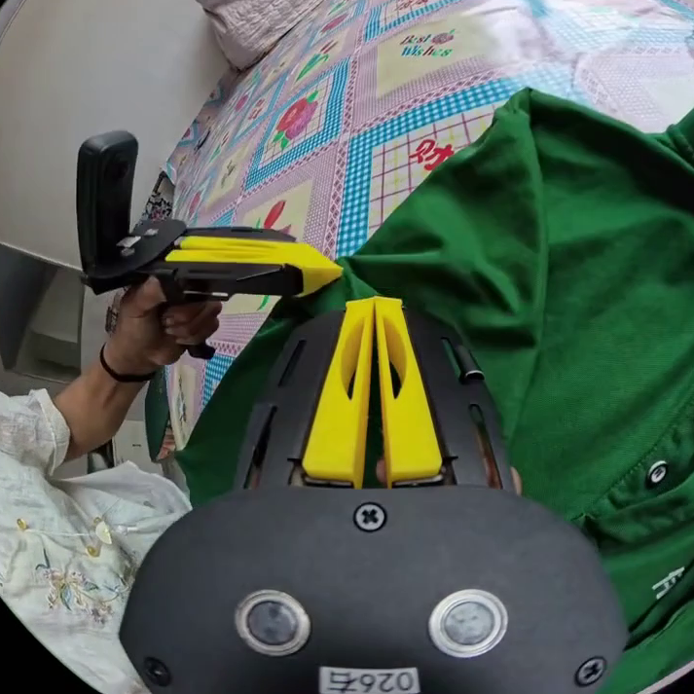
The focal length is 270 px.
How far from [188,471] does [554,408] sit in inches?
20.45

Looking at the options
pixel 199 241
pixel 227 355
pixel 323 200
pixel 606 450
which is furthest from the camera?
pixel 227 355

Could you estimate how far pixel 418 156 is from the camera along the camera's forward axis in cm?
19.6

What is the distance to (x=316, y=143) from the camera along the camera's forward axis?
1.012 ft

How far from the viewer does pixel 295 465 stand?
6.8cm

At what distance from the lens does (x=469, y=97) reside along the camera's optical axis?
163 millimetres

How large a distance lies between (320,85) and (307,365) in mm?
538

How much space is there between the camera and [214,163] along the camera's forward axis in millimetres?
716

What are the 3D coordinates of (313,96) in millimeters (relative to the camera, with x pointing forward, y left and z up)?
(354, 73, 431)

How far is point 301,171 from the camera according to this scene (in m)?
0.32

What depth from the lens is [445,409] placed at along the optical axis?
7.3cm

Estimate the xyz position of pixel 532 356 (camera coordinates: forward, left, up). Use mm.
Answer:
(120, -94, -7)

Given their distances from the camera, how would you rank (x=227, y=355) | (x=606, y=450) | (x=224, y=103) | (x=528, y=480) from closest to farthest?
(x=606, y=450)
(x=528, y=480)
(x=227, y=355)
(x=224, y=103)

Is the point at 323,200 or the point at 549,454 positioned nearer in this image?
the point at 549,454

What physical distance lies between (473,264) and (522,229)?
3.4 centimetres

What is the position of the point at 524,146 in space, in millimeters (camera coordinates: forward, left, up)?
(107, -100, 113)

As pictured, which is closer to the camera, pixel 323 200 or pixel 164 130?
pixel 323 200

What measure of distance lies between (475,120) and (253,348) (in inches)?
11.83

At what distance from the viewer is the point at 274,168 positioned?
1.227 feet

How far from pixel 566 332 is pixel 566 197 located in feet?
0.26

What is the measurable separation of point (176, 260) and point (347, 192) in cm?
18.0

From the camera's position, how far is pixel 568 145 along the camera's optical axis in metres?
0.10
